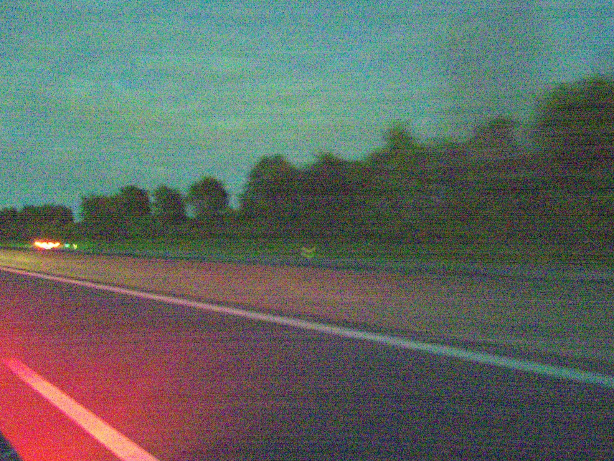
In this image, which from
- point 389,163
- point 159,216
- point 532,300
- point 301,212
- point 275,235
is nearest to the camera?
point 532,300

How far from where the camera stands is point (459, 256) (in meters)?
28.0

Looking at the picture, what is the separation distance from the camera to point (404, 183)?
106 ft

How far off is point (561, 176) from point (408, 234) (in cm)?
1064

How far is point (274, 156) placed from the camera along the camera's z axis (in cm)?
4361

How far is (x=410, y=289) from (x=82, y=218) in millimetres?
77173

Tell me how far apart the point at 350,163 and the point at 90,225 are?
183 ft

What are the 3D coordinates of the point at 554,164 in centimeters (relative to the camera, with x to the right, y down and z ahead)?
(1468, -381, 2382)

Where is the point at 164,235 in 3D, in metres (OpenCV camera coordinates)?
(-20.42, 0.71, 53.42)

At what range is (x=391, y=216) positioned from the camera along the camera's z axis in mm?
32444

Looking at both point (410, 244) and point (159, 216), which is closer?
point (410, 244)

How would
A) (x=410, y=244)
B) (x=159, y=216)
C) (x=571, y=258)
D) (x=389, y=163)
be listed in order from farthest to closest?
1. (x=159, y=216)
2. (x=389, y=163)
3. (x=410, y=244)
4. (x=571, y=258)

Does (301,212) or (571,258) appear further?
(301,212)

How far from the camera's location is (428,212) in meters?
30.2

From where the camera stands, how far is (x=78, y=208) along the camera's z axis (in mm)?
68645

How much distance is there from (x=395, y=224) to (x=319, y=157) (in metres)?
9.53

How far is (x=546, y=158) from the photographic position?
29.1 metres

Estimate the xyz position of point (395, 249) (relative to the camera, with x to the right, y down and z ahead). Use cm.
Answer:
(710, 151, 3146)

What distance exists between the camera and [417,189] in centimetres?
3471

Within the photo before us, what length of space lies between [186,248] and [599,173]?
41016 millimetres

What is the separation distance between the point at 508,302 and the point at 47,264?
1721 cm

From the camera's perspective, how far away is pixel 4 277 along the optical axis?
14.4 m

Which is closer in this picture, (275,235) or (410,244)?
(410,244)
